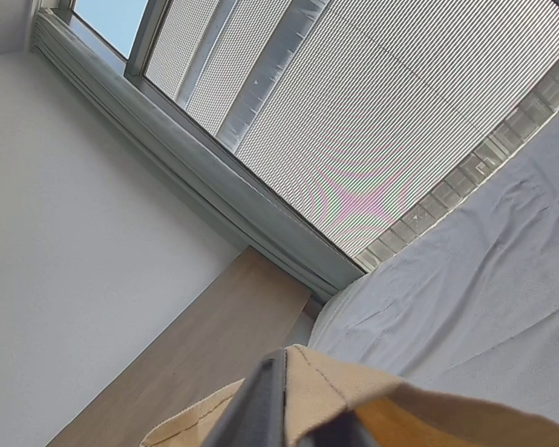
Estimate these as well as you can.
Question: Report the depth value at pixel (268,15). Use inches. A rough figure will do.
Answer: 45 inches

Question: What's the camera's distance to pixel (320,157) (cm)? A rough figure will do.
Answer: 134 centimeters

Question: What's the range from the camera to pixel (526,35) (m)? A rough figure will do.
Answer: 0.77 meters

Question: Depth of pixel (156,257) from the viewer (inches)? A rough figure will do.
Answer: 53 inches

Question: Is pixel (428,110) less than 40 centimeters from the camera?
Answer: nope

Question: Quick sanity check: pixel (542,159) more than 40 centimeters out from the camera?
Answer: yep

